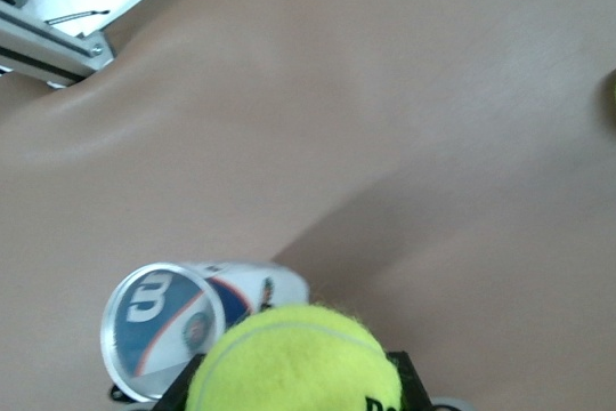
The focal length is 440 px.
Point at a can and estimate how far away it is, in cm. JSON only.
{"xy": [171, 309], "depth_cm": 25.4}
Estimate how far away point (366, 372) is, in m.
0.118
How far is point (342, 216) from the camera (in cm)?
43.9
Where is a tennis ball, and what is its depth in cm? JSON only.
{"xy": [296, 394], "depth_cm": 10.9}
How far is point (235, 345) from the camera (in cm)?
12.1
